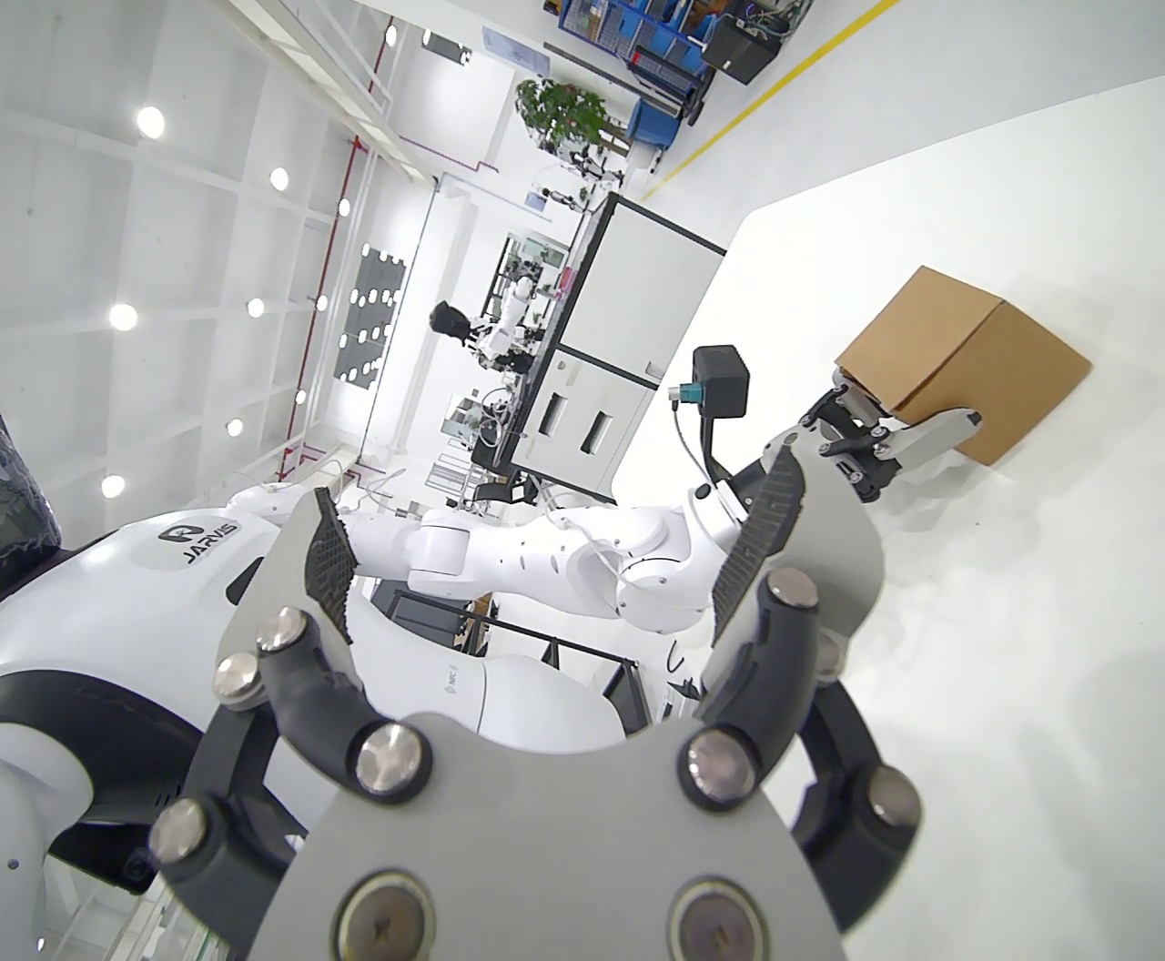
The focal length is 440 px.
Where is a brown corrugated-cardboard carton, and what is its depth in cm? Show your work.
Location: (944, 345)
Edges: (923, 419), (1008, 304)
Size in pixels = √((1008 − 923)² + (419 − 304)²) = 143 px
Real size ≈ 7.3 cm
Depth = focal length × real size / size in pixels = 440 × 7.3 / 143 = 22.5 cm
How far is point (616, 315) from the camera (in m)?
1.09
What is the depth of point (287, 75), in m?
3.84
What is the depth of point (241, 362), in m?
4.93
